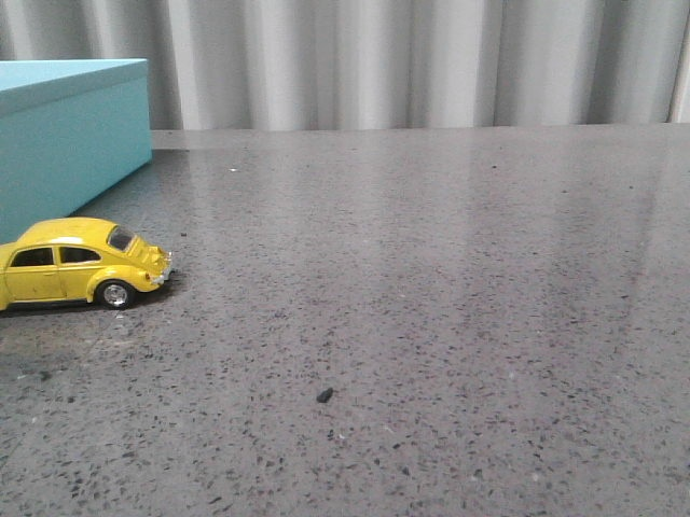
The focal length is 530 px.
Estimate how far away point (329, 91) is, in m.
0.771
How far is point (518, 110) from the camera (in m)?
0.766
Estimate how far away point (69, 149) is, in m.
0.401
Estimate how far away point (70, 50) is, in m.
0.737
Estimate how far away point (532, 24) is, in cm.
72.0
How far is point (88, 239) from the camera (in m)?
0.269
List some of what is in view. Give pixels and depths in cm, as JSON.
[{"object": "grey pleated curtain", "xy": [214, 64], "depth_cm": 71.7}]
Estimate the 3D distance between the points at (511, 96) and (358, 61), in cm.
23.6
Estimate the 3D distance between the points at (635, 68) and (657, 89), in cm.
4.1
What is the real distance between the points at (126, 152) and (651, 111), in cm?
65.7
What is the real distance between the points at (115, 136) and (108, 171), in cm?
3.5
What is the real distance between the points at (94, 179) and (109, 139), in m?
0.048
